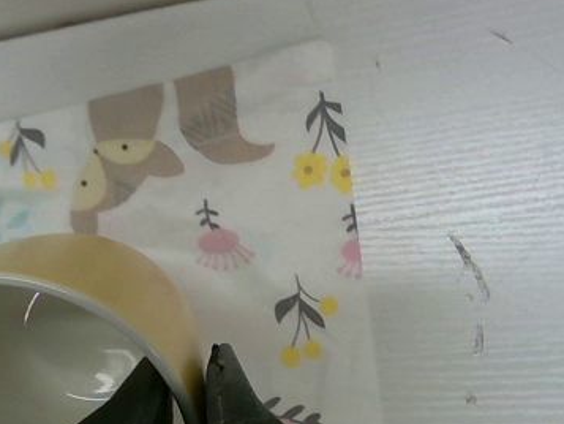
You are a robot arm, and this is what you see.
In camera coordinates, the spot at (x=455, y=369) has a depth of 236 mm.
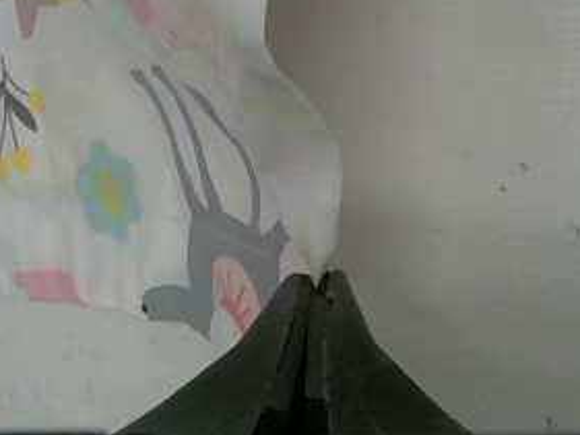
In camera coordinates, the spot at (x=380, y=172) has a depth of 196 mm.
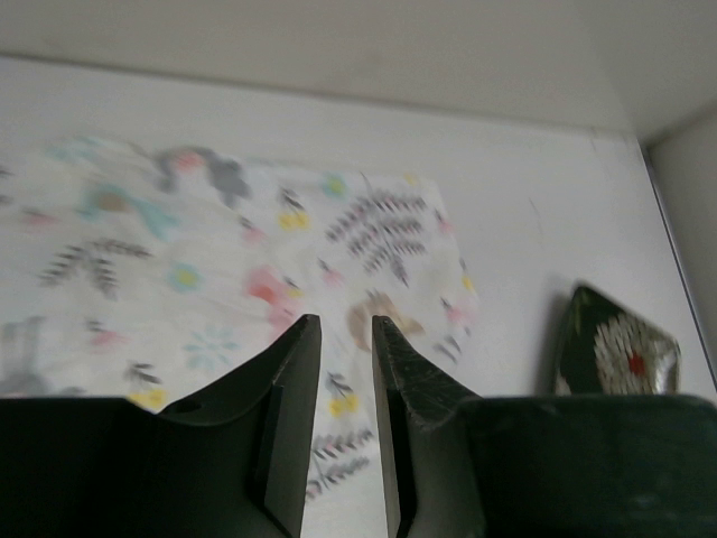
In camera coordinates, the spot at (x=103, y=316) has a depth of 325 mm.
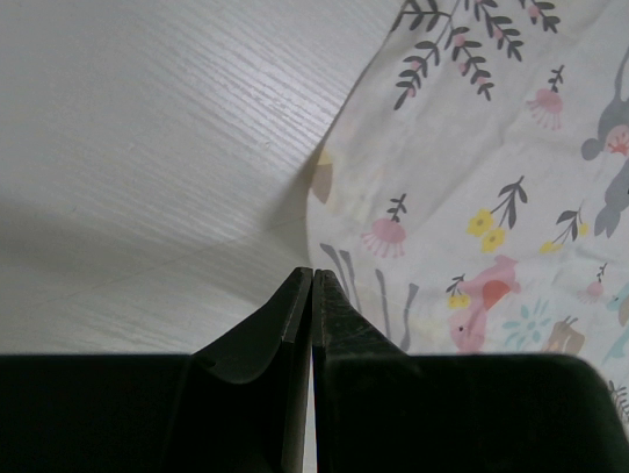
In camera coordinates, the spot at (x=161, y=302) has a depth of 163 mm.
